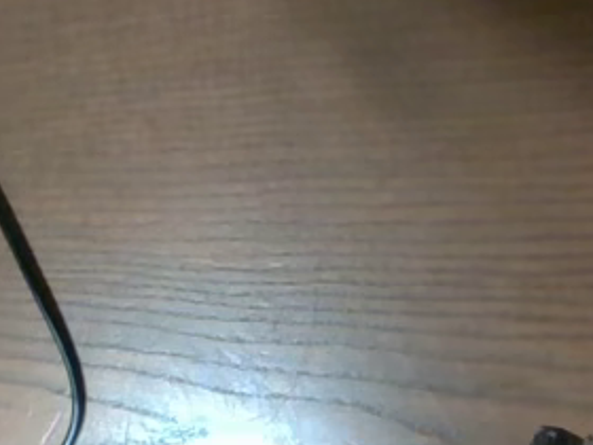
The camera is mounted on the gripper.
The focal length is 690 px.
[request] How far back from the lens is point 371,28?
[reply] 0.240 metres
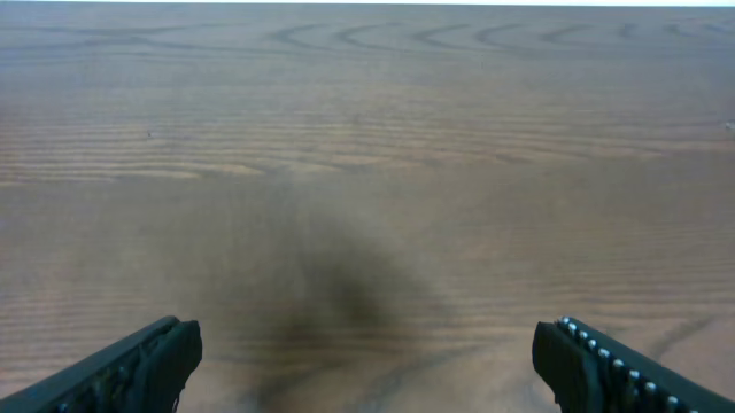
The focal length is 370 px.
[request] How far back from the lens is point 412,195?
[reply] 0.360 metres
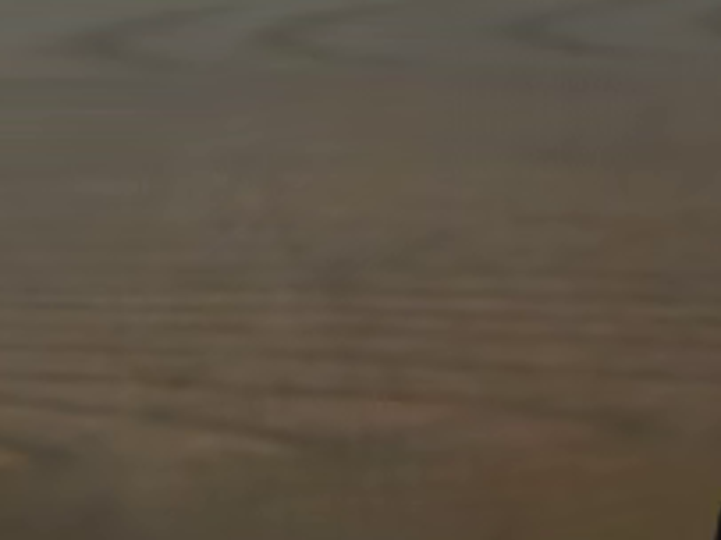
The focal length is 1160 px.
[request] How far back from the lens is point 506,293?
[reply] 0.390 metres
